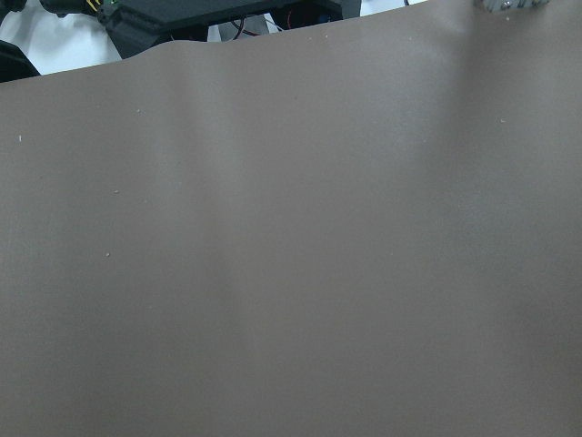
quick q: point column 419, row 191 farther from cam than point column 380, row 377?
yes
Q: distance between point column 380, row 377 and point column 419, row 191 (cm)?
15.4
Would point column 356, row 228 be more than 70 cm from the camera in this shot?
no
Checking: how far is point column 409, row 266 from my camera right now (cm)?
33.1
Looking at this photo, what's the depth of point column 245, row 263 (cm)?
33.7
